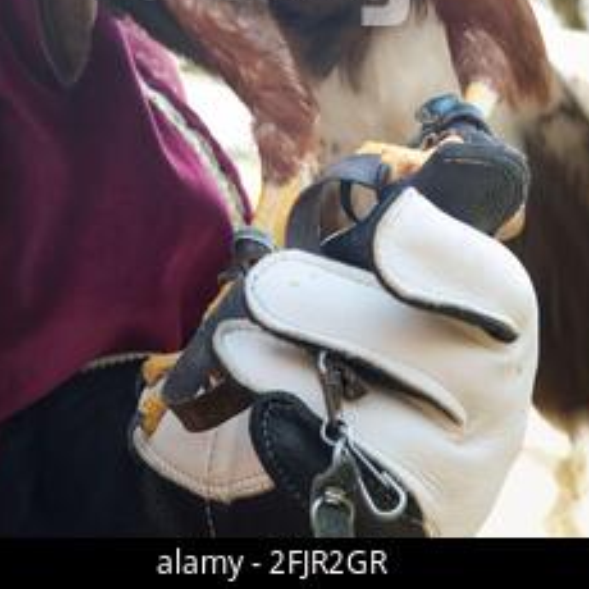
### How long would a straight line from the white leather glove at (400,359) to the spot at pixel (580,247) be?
roughly 134 mm

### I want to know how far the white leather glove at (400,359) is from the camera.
roughly 981 mm

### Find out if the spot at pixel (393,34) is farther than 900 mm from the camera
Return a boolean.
true

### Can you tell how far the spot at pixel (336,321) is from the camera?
roughly 987 mm

